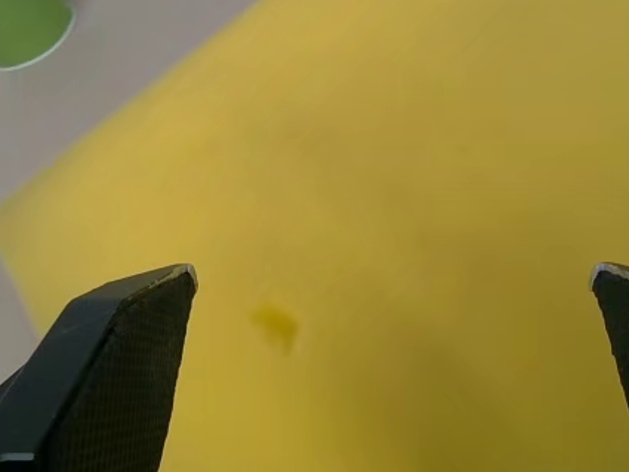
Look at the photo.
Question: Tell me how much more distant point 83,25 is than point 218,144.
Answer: Approximately 15.1cm.

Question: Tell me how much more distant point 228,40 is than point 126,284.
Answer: Approximately 21.5cm.

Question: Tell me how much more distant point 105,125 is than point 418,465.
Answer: Approximately 15.3cm.

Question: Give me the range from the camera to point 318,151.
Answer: It's roughly 22.9cm from the lens.

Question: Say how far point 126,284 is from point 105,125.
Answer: roughly 23.2cm

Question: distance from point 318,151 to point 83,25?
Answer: Around 26.5cm.

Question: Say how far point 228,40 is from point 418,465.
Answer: It's about 23.5cm.

